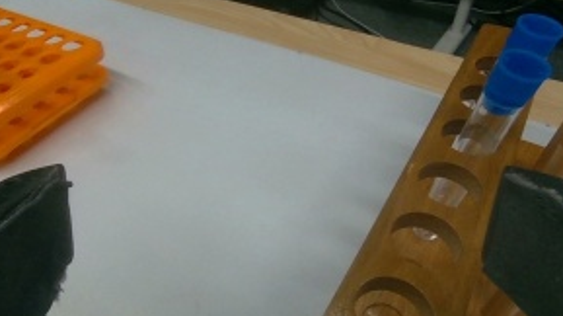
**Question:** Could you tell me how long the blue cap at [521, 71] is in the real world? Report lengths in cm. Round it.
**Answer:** 2 centimeters

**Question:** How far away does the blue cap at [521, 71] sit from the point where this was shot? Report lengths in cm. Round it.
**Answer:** 15 centimeters

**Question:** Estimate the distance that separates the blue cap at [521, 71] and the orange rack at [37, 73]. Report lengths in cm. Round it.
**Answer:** 29 centimeters

